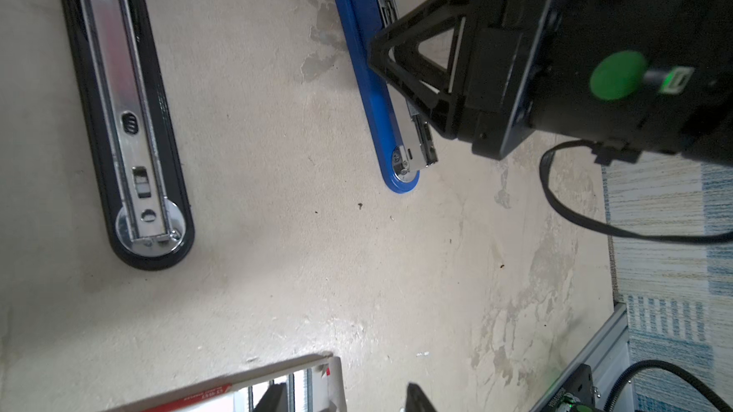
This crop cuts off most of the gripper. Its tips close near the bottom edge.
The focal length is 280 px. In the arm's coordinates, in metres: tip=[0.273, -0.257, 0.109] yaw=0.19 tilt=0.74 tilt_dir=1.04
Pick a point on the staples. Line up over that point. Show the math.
Staples: at (302, 400)
Where the gripper would land: (261, 335)
Gap right in the picture ≈ 0.027 m
Gap up in the picture ≈ -0.043 m
Picture right, in the arm's axes = (cos(yaw), sin(yaw)) = (cos(0.19), sin(0.19)) = (0.982, 0.189)
Picture up, in the arm's axes = (-sin(yaw), cos(yaw)) = (-0.189, 0.982)
Move = gap right × picture right + gap up × picture up = 0.027 × (0.982, 0.189) + (-0.043) × (-0.189, 0.982) = (0.035, -0.037) m
New position = tip + move = (0.273, -0.257) + (0.035, -0.037) = (0.308, -0.294) m
Length of the move = √(0.035² + (-0.037)²) = 0.051 m
Lined up before moving (within 0.02 m)? 0.051 ≥ 0.02, so no
